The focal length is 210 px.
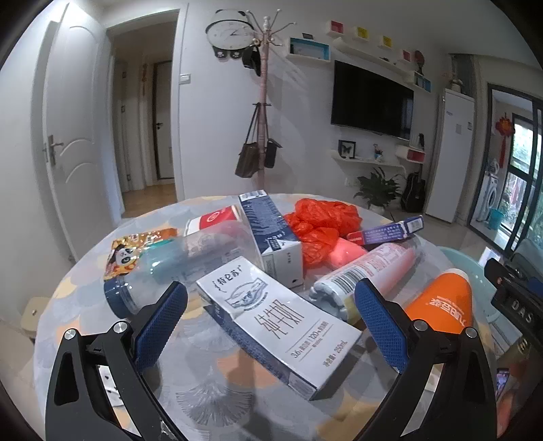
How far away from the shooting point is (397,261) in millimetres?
196

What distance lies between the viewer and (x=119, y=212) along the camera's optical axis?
186.7 cm

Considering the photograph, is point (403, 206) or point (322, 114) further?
point (403, 206)

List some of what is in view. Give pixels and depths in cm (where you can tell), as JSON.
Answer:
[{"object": "red plastic bag", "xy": [319, 224], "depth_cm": 27.9}, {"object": "white milk carton", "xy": [278, 322], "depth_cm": 13.2}, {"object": "pink bottle", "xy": [367, 271], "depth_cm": 17.8}, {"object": "orange bottle", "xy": [445, 302]}, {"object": "blue cap", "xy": [117, 297], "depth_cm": 15.1}, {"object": "red-and-white pack", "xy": [217, 217]}]

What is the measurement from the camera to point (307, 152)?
1797mm

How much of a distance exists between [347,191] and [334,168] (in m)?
0.307

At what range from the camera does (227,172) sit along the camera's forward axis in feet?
5.628

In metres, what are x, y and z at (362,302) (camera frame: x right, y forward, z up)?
(0.050, 0.100, -0.042)

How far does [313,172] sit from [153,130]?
2545 millimetres

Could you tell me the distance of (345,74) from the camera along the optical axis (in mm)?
1421

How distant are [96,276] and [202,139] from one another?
157.6cm

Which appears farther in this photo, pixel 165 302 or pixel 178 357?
pixel 178 357

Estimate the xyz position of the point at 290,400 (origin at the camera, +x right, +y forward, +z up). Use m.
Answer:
(0.015, 0.115, -0.133)

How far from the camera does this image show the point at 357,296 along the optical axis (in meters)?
0.107

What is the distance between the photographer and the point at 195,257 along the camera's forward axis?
20.0 cm

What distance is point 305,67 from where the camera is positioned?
1.398 metres

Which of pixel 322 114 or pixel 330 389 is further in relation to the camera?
pixel 322 114

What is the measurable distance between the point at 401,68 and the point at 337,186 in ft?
5.133
